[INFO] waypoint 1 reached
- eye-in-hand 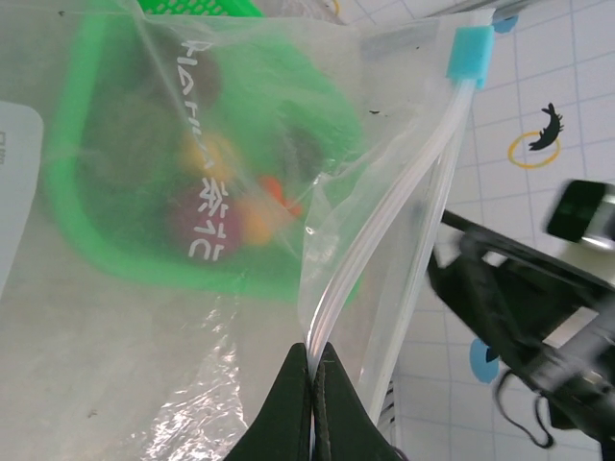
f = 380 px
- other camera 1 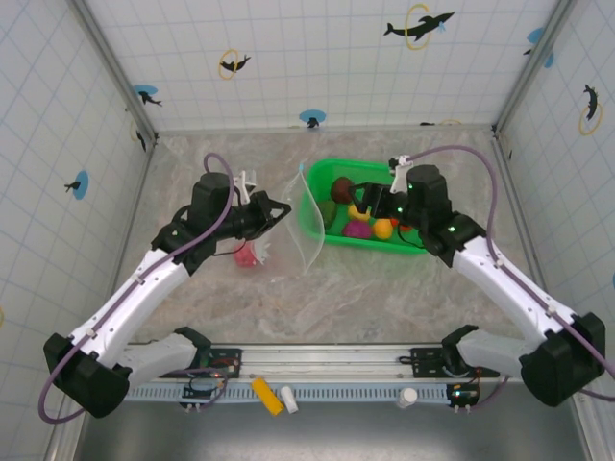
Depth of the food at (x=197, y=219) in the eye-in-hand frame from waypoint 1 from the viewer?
38.4 cm
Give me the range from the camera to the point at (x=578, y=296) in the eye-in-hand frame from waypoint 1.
19.0 cm
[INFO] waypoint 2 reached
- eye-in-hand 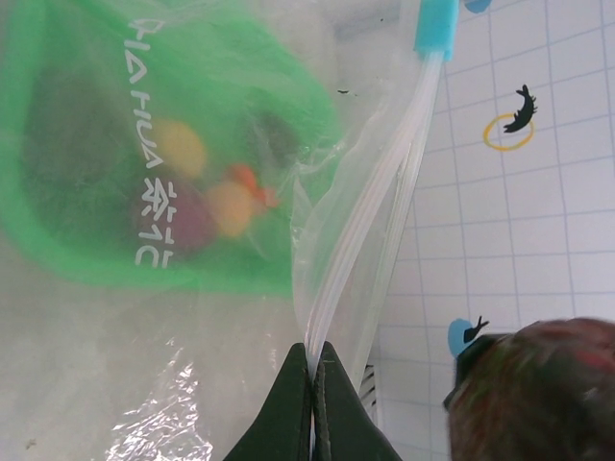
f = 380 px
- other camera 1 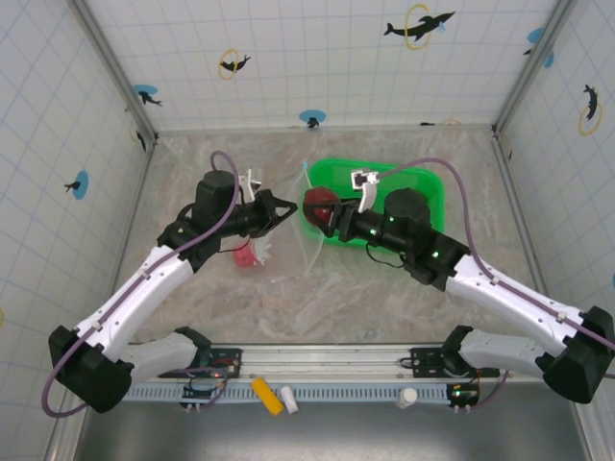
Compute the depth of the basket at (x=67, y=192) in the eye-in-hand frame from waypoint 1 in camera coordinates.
29.6 cm
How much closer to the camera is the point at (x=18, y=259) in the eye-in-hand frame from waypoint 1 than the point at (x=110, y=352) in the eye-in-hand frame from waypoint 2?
5.5 cm
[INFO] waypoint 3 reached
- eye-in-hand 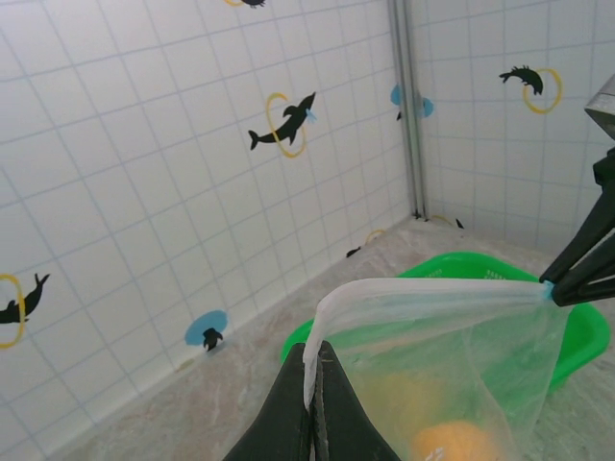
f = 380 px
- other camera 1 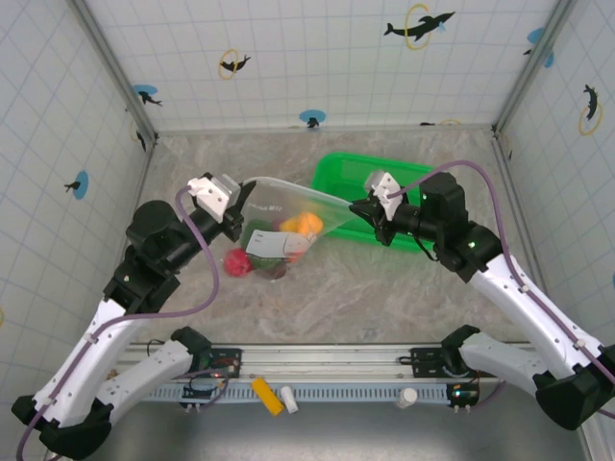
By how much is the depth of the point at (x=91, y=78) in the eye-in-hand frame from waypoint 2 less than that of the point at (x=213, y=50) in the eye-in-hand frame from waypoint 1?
6.9 cm
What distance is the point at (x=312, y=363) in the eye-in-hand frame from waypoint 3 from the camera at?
8.0 cm
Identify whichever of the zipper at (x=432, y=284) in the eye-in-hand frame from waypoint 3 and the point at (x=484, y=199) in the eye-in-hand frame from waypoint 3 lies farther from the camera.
the point at (x=484, y=199) in the eye-in-hand frame from waypoint 3
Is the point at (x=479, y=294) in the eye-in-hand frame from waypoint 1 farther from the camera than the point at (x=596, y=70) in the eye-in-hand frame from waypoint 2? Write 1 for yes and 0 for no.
0
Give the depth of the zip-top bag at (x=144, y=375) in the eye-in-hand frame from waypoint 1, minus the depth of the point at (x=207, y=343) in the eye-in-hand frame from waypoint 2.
-7.7 cm
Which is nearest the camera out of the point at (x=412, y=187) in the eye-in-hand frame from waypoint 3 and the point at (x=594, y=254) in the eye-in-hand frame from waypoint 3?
the point at (x=594, y=254) in the eye-in-hand frame from waypoint 3
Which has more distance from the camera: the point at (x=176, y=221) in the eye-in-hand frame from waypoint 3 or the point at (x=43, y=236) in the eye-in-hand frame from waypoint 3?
the point at (x=176, y=221) in the eye-in-hand frame from waypoint 3
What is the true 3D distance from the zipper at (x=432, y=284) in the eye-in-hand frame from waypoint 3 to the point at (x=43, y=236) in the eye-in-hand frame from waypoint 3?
56.1 cm
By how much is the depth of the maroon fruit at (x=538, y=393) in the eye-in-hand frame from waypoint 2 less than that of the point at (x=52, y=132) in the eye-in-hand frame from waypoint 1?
10.7 cm
